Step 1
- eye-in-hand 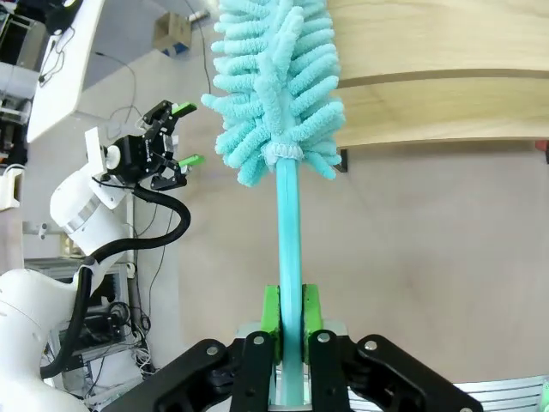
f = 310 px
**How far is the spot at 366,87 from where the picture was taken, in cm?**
37.6 centimeters

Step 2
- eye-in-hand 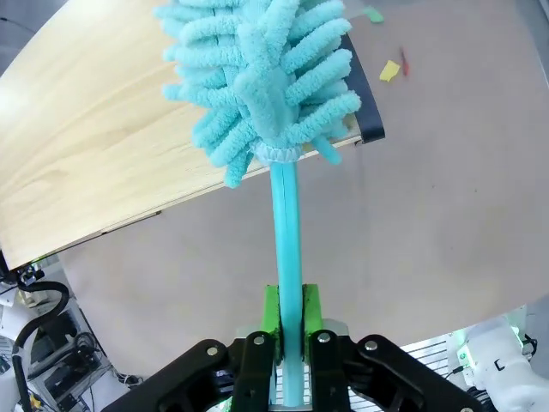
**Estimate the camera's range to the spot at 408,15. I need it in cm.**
38.5 centimeters

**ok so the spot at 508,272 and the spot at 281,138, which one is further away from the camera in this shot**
the spot at 508,272

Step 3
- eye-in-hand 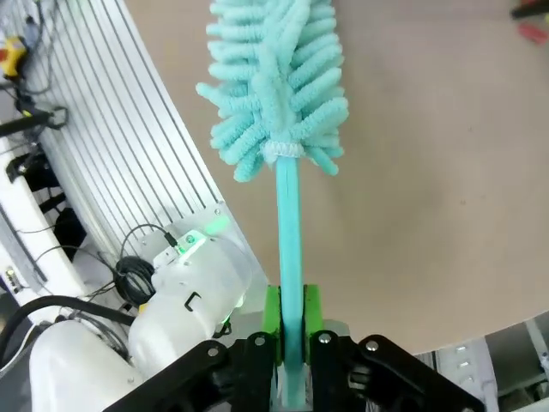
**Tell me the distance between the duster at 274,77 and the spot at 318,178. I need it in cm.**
22.5 centimeters

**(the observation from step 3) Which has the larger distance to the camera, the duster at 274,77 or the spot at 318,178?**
the spot at 318,178

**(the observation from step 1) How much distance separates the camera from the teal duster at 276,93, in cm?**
12.2 centimeters

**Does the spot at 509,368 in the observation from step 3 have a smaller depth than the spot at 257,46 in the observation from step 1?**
no

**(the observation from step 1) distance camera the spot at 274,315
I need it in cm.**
12.2 centimeters

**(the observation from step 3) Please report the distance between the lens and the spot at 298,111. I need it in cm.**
12.1 centimeters

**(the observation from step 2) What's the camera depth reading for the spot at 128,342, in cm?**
78.2 centimeters

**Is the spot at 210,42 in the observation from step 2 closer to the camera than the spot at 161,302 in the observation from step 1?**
yes

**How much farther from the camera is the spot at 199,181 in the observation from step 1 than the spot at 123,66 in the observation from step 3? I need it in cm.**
32.8 centimeters

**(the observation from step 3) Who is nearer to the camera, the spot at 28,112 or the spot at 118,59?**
the spot at 118,59

